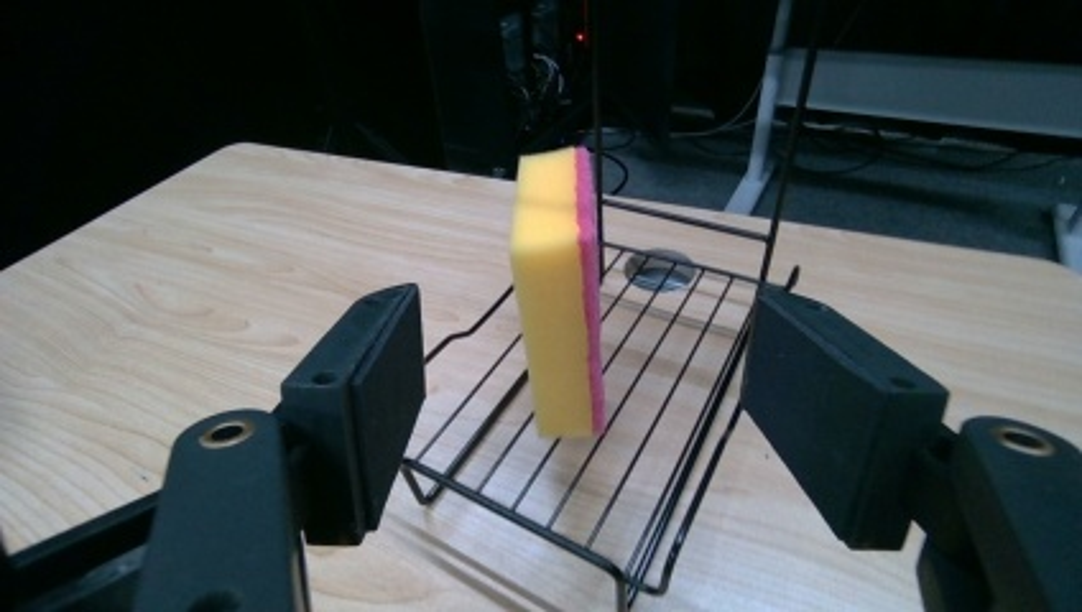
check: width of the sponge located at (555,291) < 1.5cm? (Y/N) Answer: N
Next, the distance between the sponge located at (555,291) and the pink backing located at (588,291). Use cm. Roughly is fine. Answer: 1cm
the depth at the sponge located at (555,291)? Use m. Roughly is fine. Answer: 0.20m
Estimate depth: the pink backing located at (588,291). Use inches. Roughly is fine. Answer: 8in
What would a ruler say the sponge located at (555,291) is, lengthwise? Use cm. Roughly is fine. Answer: 12cm
